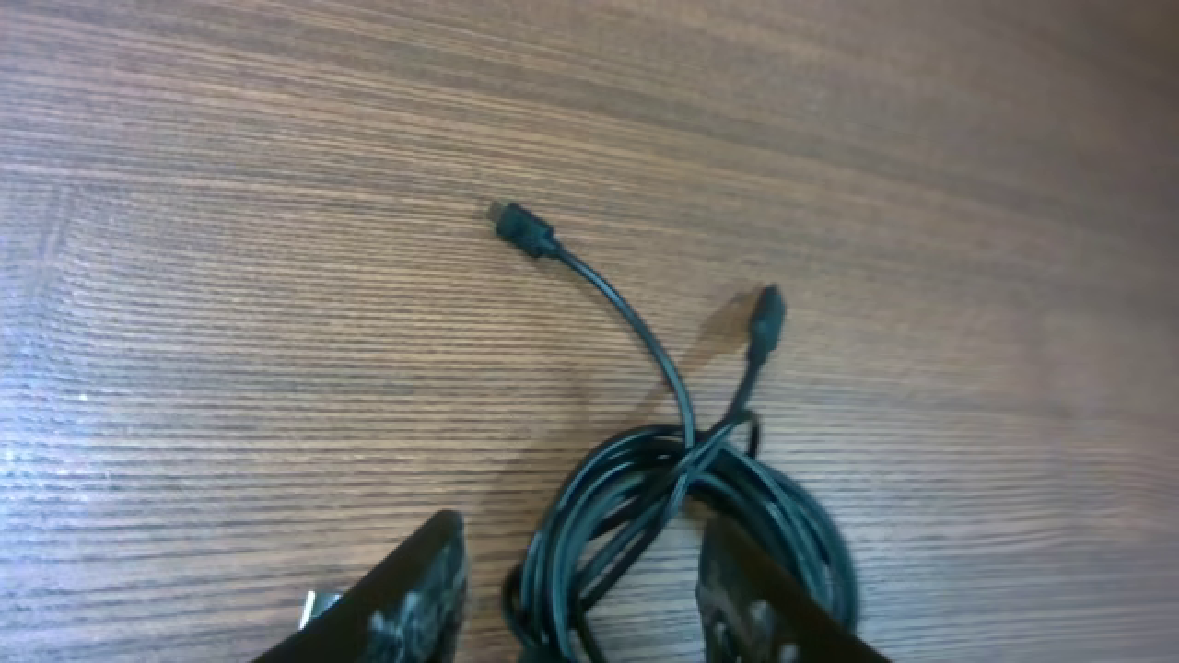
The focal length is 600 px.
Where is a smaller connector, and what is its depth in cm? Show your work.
Pixel: (522, 227)
Endpoints: (489, 208), (556, 250)
Size in pixels = sqrt((556 - 489)**2 + (250 - 208)**2) = 79 px
Physical size ~ 2.5 cm
Distance = focal length * physical size / size in pixels = 600 * 2.5 / 79 = 19.0 cm
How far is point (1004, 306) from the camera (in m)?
0.256
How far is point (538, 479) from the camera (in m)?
0.163
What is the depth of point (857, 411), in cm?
20.9
